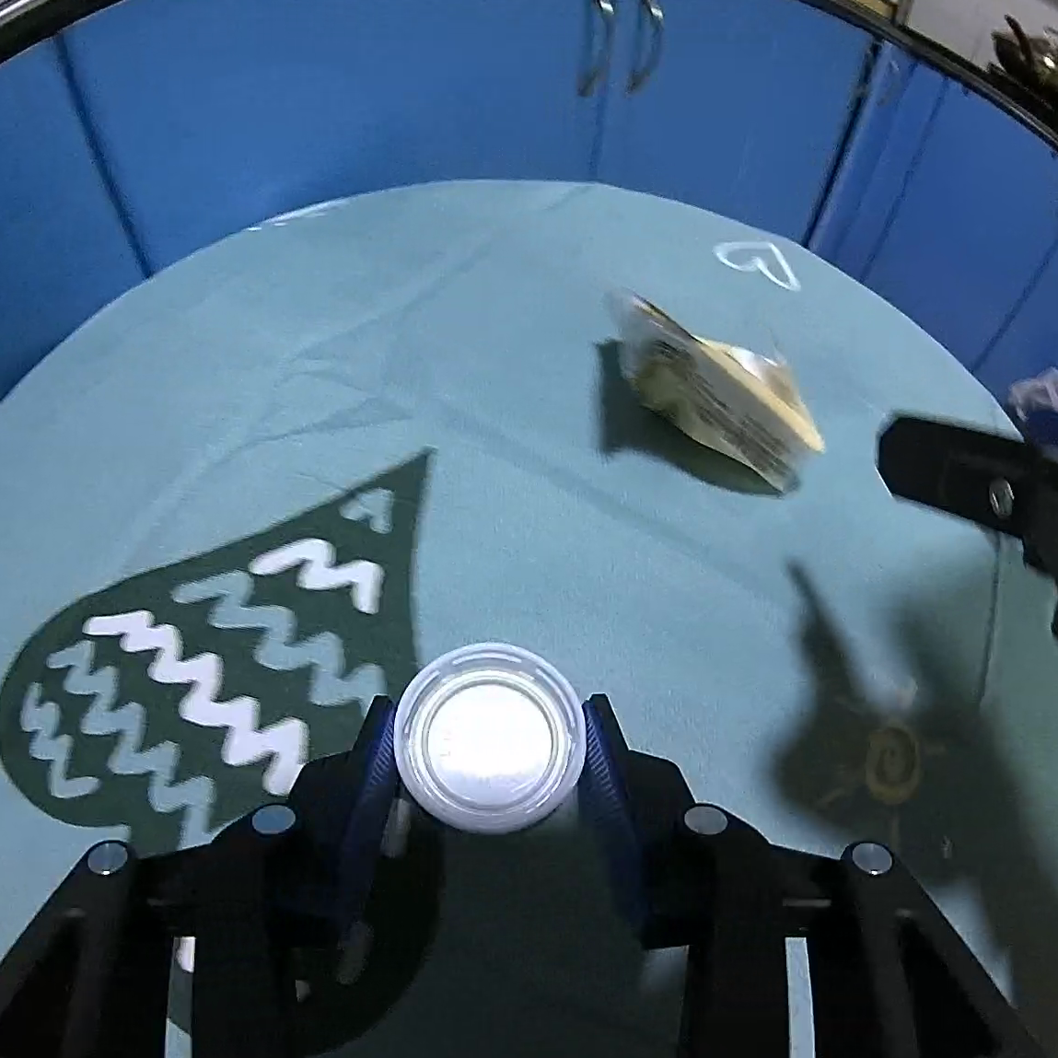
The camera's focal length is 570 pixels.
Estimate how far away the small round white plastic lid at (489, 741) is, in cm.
12.2
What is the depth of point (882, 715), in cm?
12.8
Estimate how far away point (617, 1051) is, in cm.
9.4
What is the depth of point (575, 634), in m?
0.140
